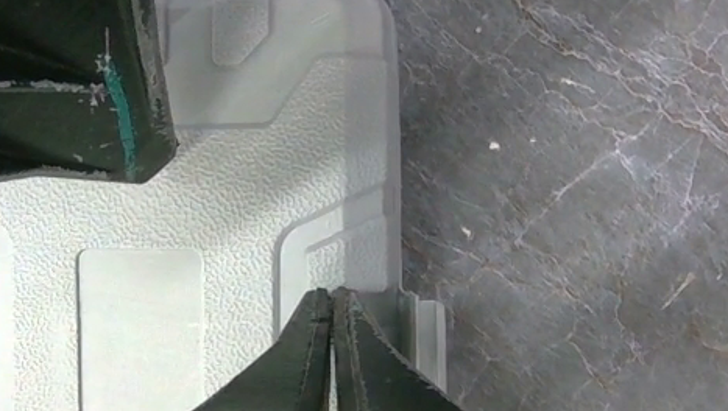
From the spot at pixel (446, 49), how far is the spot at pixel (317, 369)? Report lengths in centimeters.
12.6 centimeters

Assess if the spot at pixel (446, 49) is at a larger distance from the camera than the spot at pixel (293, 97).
yes

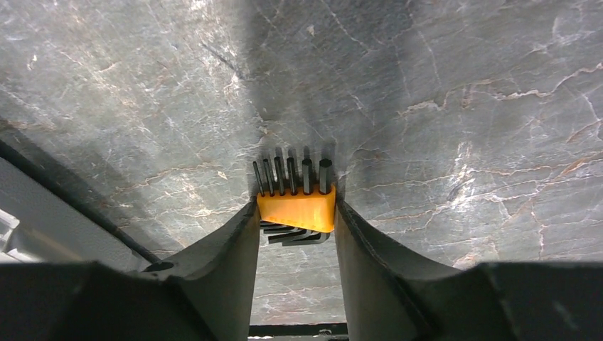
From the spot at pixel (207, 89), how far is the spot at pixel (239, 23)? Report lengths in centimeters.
2.6 centimeters

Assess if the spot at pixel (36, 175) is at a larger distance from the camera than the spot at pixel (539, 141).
yes

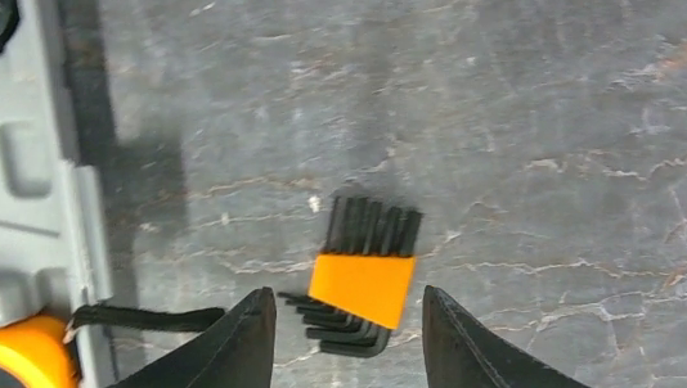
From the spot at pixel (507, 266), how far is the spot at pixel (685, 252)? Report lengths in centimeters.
7.3 centimeters

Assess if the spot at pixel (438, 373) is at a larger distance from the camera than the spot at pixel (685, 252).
no

